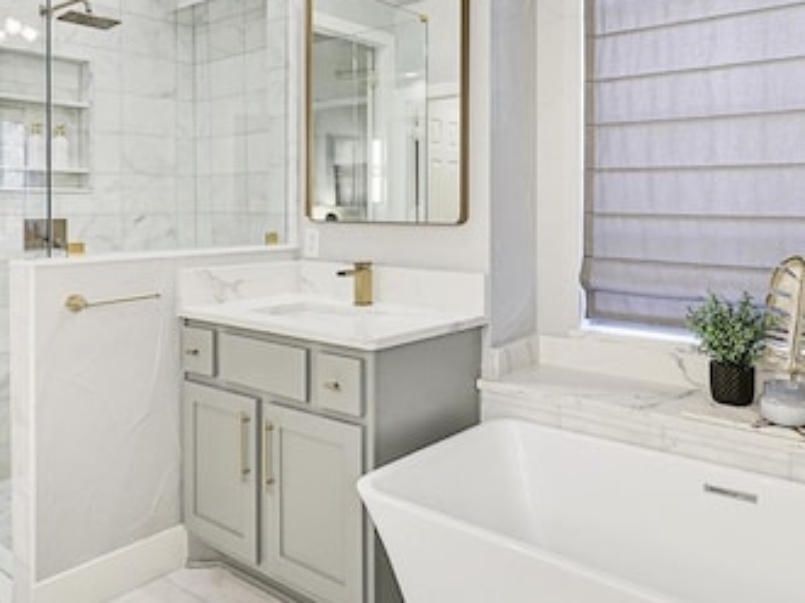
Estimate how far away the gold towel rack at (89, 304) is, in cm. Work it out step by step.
Endpoints: (64, 301), (159, 300)
Actual size ≈ 28.9 cm
Size in pixels = √((159 - 64)² + (301 - 300)²) = 95 px
Focal length ≈ 740 px
Distance from the camera = focal length · actual size / size in pixels = 740 · 28.9 / 95 = 225.1 cm
